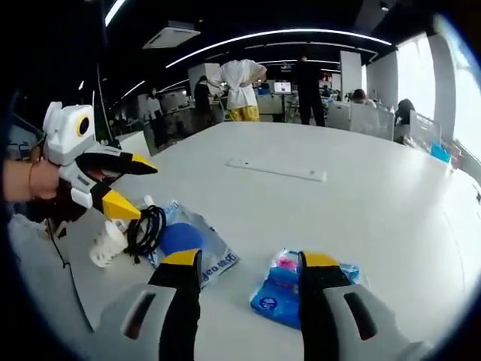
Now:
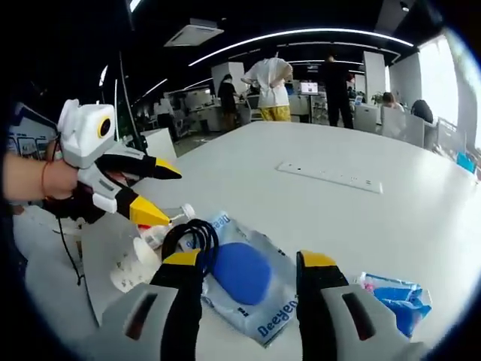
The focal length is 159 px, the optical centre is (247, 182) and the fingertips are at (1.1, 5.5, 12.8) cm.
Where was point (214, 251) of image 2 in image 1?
[161, 229]
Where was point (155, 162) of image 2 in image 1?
[131, 158]
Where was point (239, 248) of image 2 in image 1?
[181, 226]
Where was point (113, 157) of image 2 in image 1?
[92, 155]
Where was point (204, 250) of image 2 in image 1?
[155, 229]
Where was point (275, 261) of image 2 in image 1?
[207, 235]
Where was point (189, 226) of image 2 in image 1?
[146, 211]
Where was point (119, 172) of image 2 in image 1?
[100, 171]
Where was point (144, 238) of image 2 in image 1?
[115, 222]
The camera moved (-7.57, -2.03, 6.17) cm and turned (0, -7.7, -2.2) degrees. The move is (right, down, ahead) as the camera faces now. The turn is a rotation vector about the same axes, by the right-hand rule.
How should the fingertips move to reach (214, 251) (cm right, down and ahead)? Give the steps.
Same point in image 1: (161, 229)
Lens distortion: too large to triangulate
Estimated depth: about 21.2 cm
Right of the camera: about -4.8 cm
Down from the camera: about 9.9 cm
From the fingertips = (right, down, depth) - fingertips = (-4.8, 9.9, 21.2) - (1.1, 5.5, 12.8) = (-5.9, 4.4, 8.4) cm
Would closing now pinch that exact spot? no
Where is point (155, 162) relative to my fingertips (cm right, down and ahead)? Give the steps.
Same point in image 1: (131, 158)
Lens distortion: too large to triangulate
Estimated depth: about 20.6 cm
Right of the camera: about -13.7 cm
Down from the camera: about -3.0 cm
From the fingertips = (right, down, depth) - fingertips = (-13.7, -3.0, 20.6) - (1.1, 5.5, 12.8) = (-14.8, -8.5, 7.8) cm
Would closing now pinch that exact spot? no
